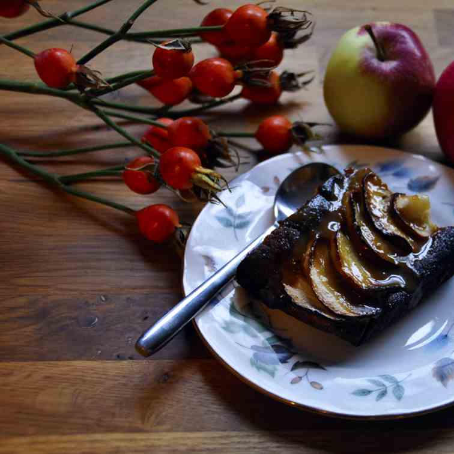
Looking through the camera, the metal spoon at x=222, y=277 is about 50cm away.
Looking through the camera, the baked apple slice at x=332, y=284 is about 48cm away.
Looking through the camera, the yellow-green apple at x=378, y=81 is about 58cm away.
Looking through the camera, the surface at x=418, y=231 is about 51cm away.
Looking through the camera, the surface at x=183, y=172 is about 50cm away.
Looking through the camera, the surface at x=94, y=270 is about 53cm away.
